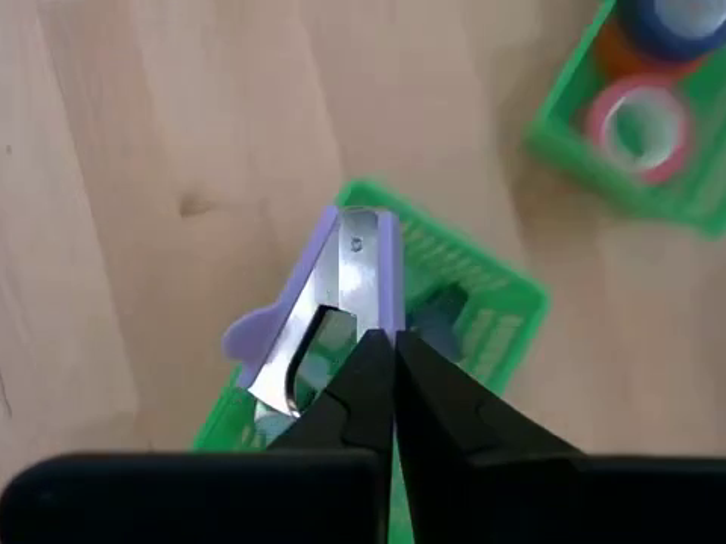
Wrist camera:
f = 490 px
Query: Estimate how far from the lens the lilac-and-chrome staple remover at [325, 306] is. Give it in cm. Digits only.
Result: 12.1
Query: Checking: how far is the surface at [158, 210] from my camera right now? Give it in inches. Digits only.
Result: 10.5
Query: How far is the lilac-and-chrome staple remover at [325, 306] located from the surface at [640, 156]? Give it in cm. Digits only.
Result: 24.0
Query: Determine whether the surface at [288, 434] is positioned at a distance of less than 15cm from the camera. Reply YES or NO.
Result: YES.
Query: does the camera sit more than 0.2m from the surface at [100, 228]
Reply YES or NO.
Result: YES.
